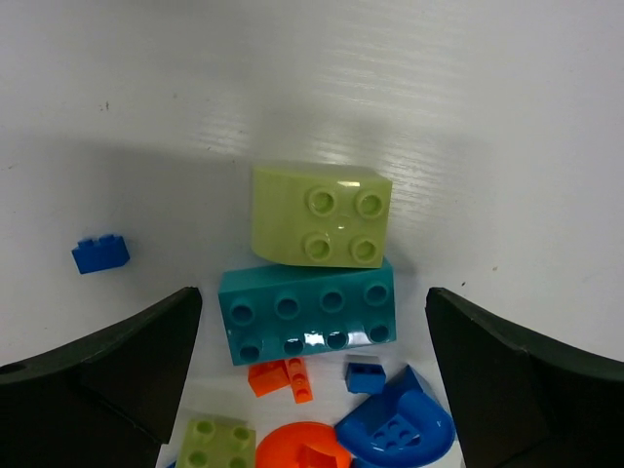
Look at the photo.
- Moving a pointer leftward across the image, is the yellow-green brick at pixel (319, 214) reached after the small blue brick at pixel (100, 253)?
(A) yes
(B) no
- B
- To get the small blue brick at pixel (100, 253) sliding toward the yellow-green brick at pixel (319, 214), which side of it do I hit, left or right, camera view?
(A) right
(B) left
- B
